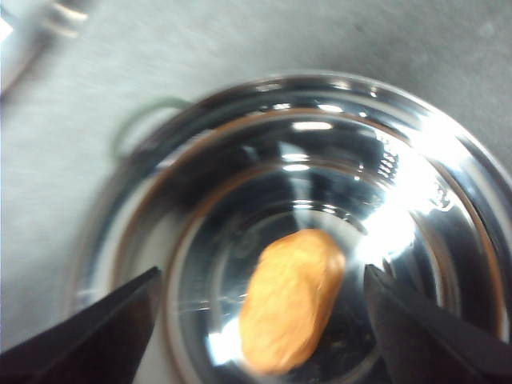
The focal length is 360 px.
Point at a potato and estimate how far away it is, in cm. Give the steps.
Position in the image: (296, 279)
Edge pixels: (248, 288), (329, 315)
Size in pixels = √((329 - 248)² + (315 - 288)²) = 85 px
Real size ≈ 4.9 cm
Distance = focal length × real size / size in pixels = 360 × 4.9 / 85 = 20.8 cm
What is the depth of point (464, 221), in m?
0.19
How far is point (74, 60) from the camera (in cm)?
42.6
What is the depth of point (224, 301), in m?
0.27
